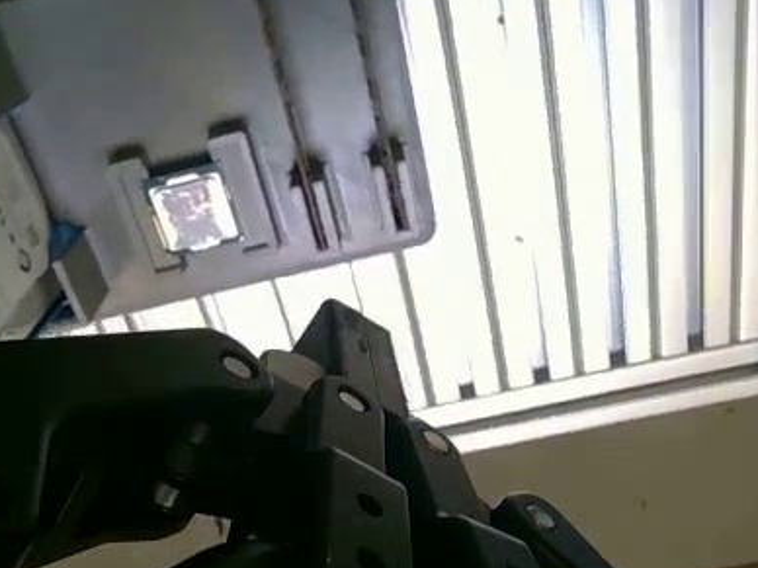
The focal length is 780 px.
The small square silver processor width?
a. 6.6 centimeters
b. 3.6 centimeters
b
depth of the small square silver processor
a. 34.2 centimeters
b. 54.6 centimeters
a
